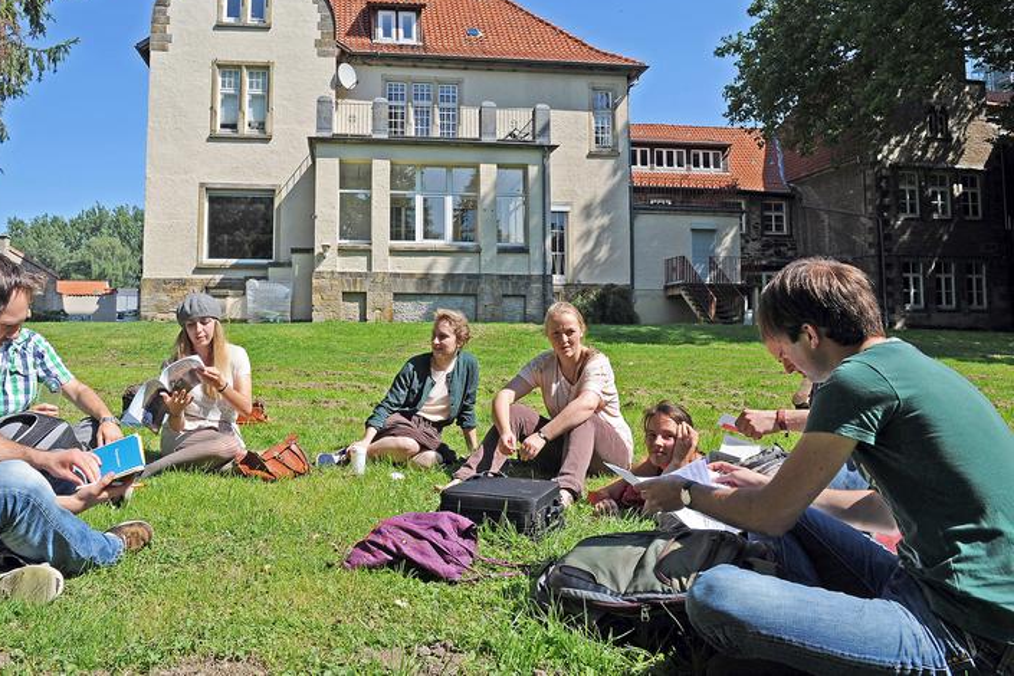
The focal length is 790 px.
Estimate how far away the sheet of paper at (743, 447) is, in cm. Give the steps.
Edges: (722, 437), (762, 450)
Actual size ≈ 21.8 cm
Apparent size = √((762 − 722)² + (450 − 437)²) = 42 px
Depth = focal length × actual size ÷ apparent size = 790 × 21.8 ÷ 42 = 410.0 cm
